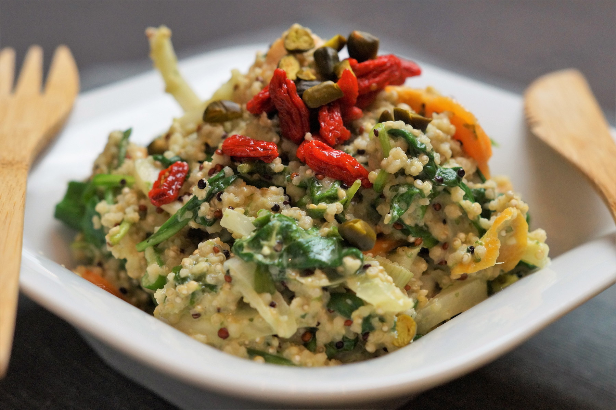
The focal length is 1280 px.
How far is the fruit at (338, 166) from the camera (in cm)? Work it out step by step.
Edges: (297, 149), (372, 184)
Real size ≈ 2.3 cm
Apparent size = sqrt((372 - 297)^2 + (184 - 149)^2) = 83 px
Distance from the camera = focal length * real size / apparent size = 1280 * 2.3 / 83 = 35.5 cm
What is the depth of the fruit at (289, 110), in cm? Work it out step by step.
Edges: (276, 68), (300, 142)
Real size ≈ 2.2 cm
Apparent size = sqrt((300 - 276)^2 + (142 - 68)^2) = 78 px
Distance from the camera = focal length * real size / apparent size = 1280 * 2.2 / 78 = 36.1 cm
